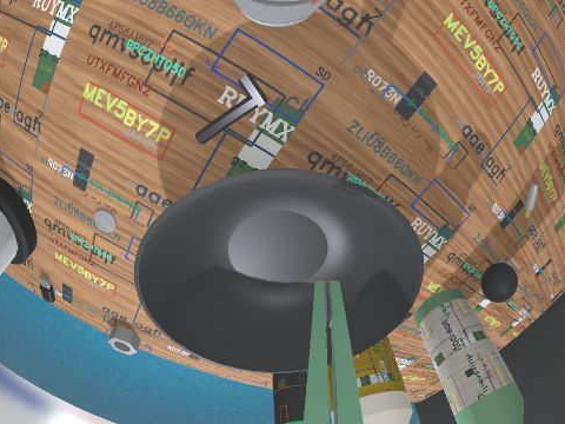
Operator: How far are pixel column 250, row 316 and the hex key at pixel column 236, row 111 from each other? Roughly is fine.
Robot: 16 centimetres.
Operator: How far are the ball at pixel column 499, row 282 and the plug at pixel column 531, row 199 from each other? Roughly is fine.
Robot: 9 centimetres.
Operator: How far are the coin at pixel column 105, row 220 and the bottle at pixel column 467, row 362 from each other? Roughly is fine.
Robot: 32 centimetres.
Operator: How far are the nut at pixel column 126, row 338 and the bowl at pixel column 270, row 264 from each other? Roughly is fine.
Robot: 19 centimetres.
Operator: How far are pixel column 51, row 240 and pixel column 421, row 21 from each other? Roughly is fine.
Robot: 33 centimetres.
